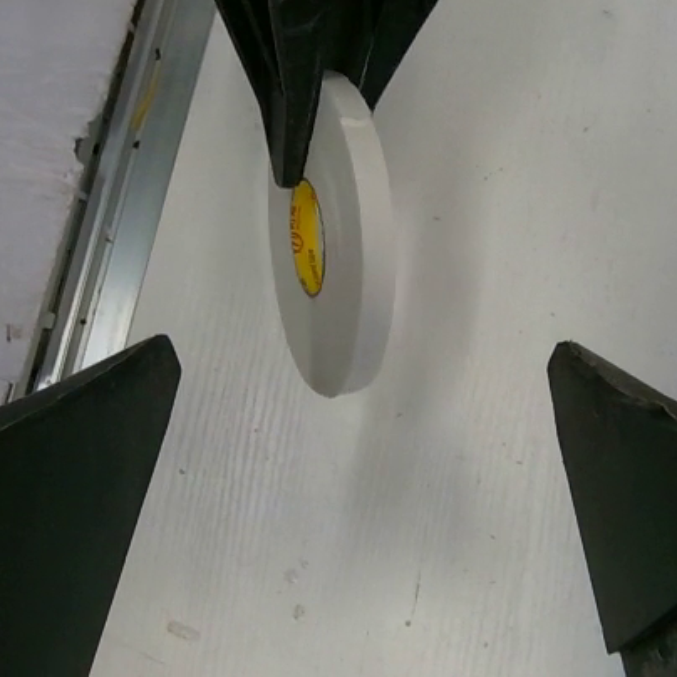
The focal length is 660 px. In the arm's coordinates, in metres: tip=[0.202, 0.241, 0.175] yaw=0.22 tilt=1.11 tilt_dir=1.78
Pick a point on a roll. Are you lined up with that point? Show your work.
Roll: at (330, 225)
Going straight down, the gripper lands at: (364, 376)
Offset right in the image ≈ -0.011 m
Offset up in the image ≈ 0.044 m
Image right, in the arm's axes = (cos(yaw), sin(yaw)) = (cos(0.22), sin(0.22)) = (0.976, 0.218)
Image up, in the arm's axes = (-sin(yaw), cos(yaw)) = (-0.218, 0.976)
Move = offset right * image right + offset up * image up = -0.011 * (0.976, 0.218) + 0.044 * (-0.218, 0.976) = (-0.020, 0.041) m
Goal = tip + move = (0.202, 0.241) + (-0.020, 0.041) = (0.182, 0.282) m
Distance to move = sqrt((-0.020)^2 + 0.041^2) = 0.046 m
Lined up (within 0.02 m)? 0.046 >= 0.02, so no
